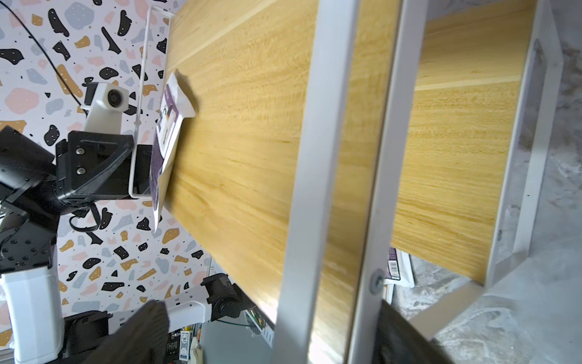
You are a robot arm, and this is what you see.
(1) Find the distance between the point at [468, 95] and the camera. (in meters) Roughly is fine.
Solution: Its depth is about 0.22 metres.
(2) Distance to the point at [191, 263] exceeds distance to the point at [419, 239] by how much (meters)? Roughly is fine.
Solution: The point at [191, 263] is 0.64 metres farther back.
(3) Which one's further back, the point at [107, 69] or the point at [557, 258]?
Solution: Looks like the point at [107, 69].
(4) how much further is the point at [161, 181] than the point at [346, 360] from the cam
(in meters) Roughly is fine.
Solution: Just about 0.15 metres.
